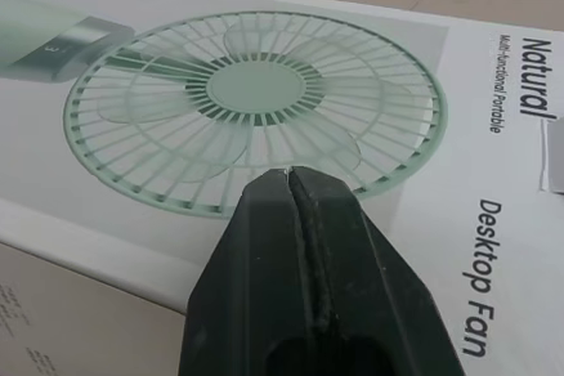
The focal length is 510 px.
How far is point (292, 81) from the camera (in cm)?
15.5
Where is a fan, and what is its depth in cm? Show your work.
Position in the image: (204, 103)
Opposite edges: (67, 138), (437, 84)
Apparent span = sqrt((437 - 67)^2 + (138 - 84)^2) = 374 px
Real span ≈ 11.0 cm
Depth = focal length * real span / apparent span = 510 * 11.0 / 374 = 15.0 cm
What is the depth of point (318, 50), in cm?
16.9
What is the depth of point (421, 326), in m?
0.061
